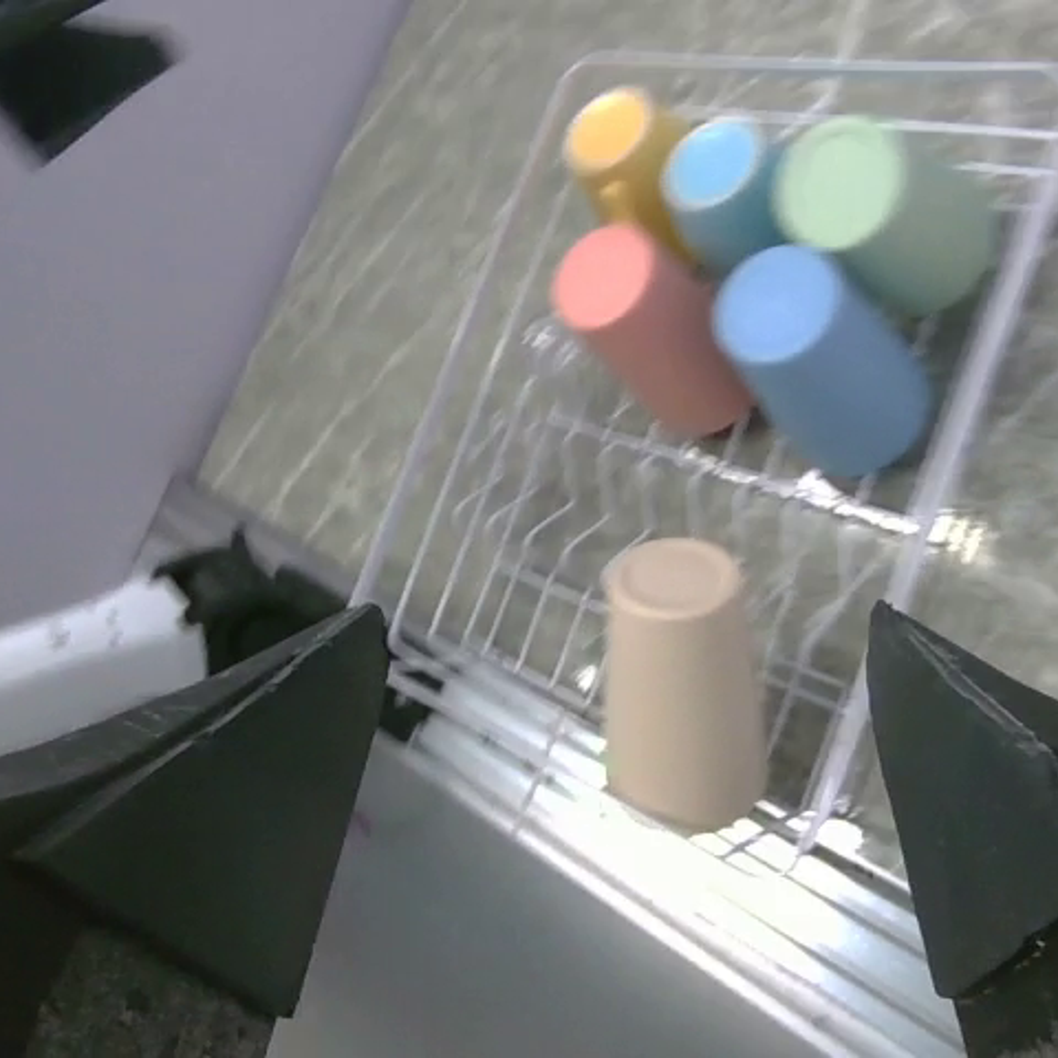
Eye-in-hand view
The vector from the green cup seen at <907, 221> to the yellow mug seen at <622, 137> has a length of 8 inches.
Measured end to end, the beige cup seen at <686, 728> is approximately 5 inches.
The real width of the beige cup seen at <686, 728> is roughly 3 inches.
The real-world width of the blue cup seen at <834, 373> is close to 3 inches.
